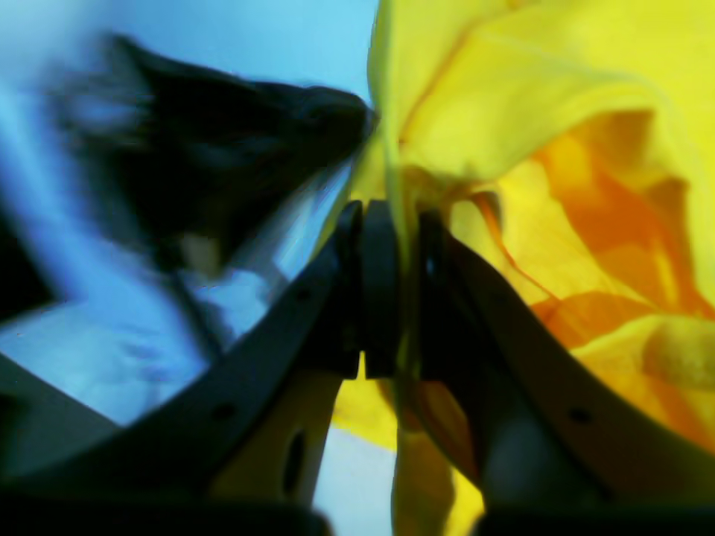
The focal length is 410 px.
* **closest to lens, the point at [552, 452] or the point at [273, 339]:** The point at [552, 452]
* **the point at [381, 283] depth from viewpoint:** 8.8cm
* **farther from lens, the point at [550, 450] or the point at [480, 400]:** The point at [480, 400]
